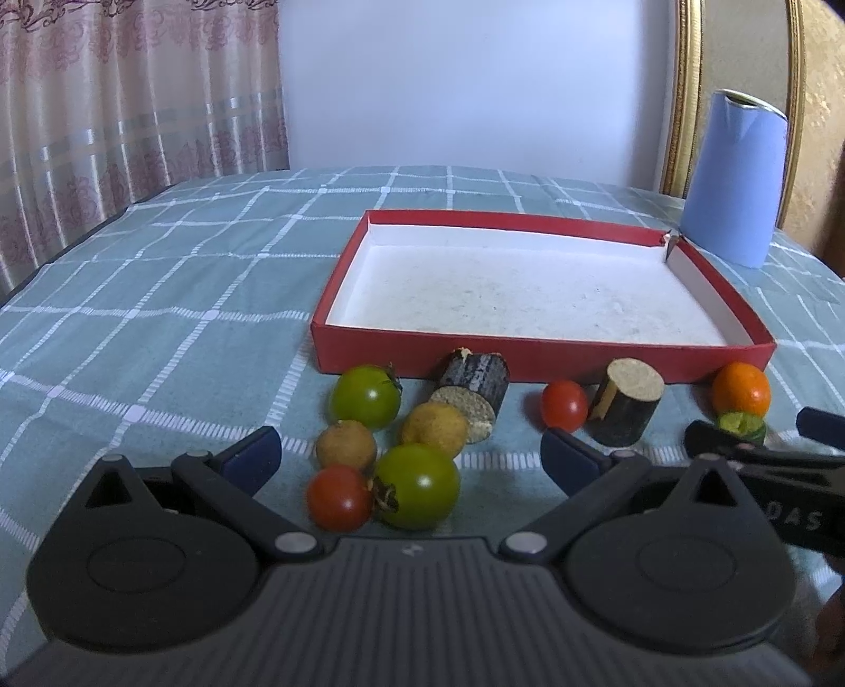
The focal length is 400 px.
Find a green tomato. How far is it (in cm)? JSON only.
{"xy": [368, 392], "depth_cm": 17.4}
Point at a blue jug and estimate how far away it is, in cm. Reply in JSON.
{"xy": [729, 215], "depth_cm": 36.9}
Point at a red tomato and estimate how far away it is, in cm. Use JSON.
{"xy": [564, 404], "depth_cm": 18.0}
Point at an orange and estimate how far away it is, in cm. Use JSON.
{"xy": [740, 387], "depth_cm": 16.8}
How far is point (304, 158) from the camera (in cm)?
125.3
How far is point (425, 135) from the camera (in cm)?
108.0
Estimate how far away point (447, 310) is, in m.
0.273
